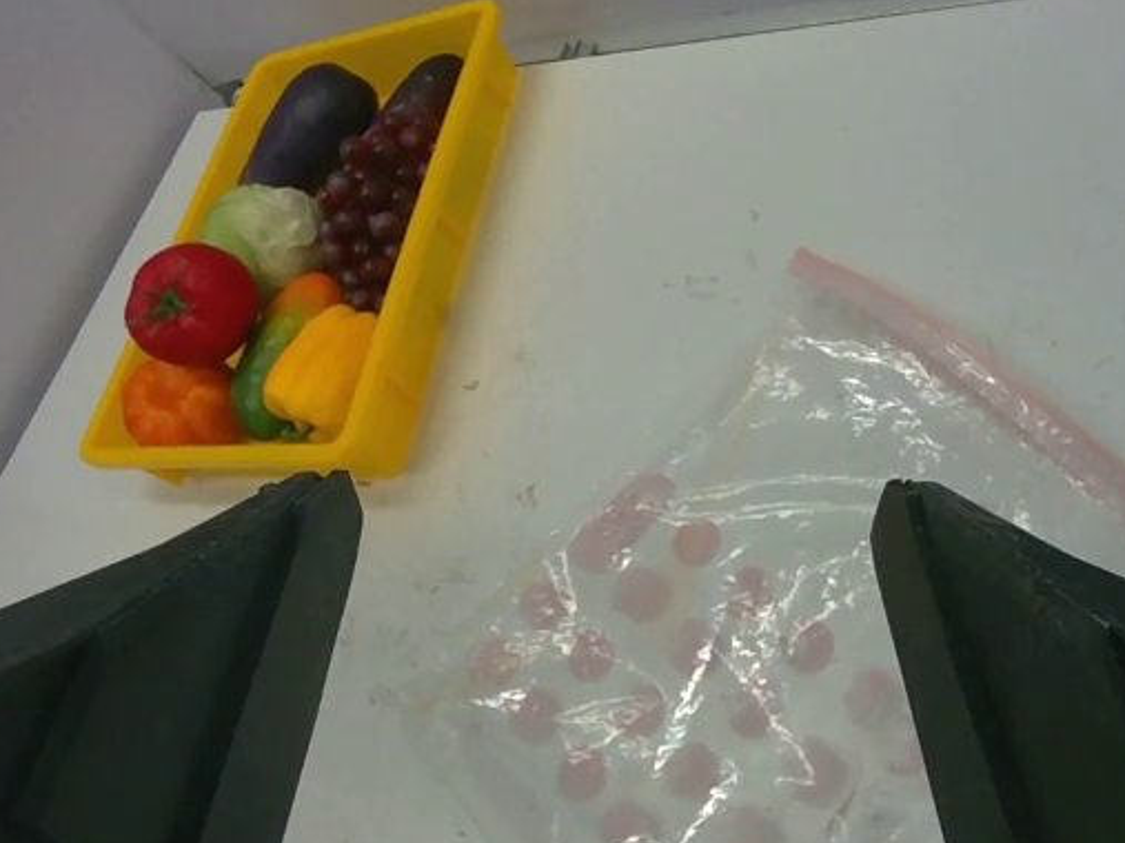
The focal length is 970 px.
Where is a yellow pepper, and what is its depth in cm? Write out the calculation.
Pixel: (309, 389)
Opposite edges: (298, 421), (338, 306)
Span in the image = √((338 - 298)² + (421 - 306)²) = 122 px
True span ≈ 7.8 cm
Depth = focal length × true span / span in the image = 970 × 7.8 / 122 = 62.0 cm
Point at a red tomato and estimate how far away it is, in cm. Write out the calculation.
Pixel: (191, 307)
Opposite edges: (134, 287), (253, 323)
Span in the image = √((253 - 134)² + (323 - 287)²) = 124 px
True span ≈ 7.6 cm
Depth = focal length × true span / span in the image = 970 × 7.6 / 124 = 59.5 cm
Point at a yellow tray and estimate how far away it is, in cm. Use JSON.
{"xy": [460, 29], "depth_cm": 72.7}
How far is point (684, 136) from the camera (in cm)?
64.6
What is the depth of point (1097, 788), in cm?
8.0
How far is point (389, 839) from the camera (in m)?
0.488
